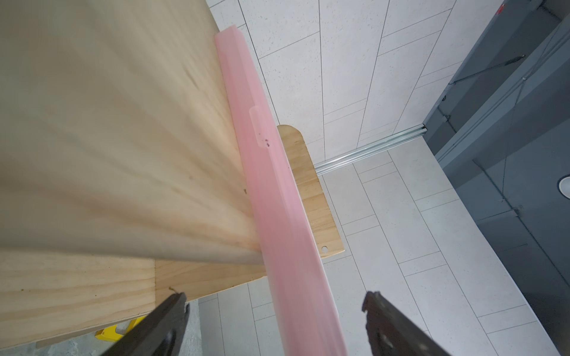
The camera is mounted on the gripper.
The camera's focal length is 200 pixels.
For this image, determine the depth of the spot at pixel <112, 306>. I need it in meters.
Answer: Roughly 0.228 meters from the viewpoint.
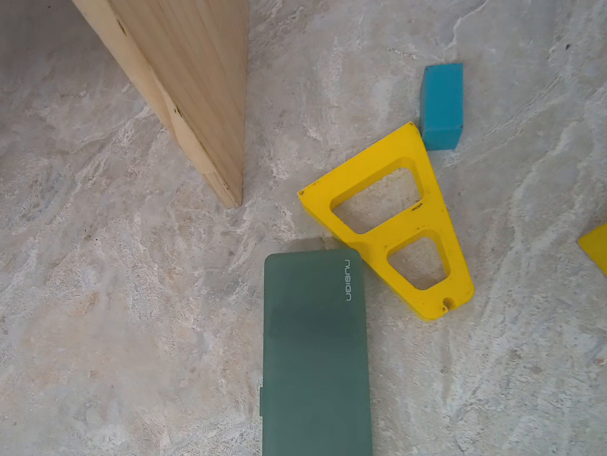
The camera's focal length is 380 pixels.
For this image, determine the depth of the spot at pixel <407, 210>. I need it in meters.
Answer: Roughly 0.289 meters from the viewpoint.
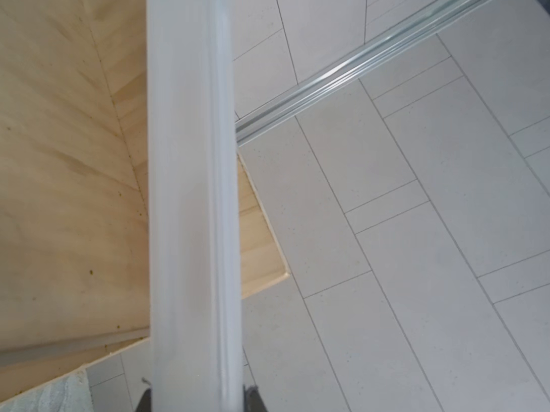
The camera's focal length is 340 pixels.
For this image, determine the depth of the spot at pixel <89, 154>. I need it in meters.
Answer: Roughly 0.127 meters from the viewpoint.
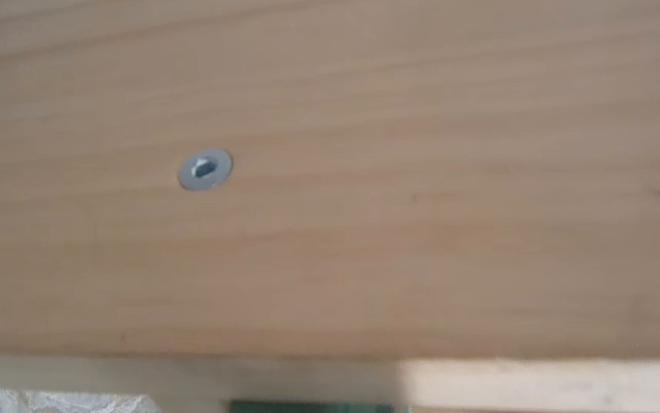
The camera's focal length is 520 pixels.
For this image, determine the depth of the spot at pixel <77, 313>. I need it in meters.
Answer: Roughly 0.075 meters from the viewpoint.
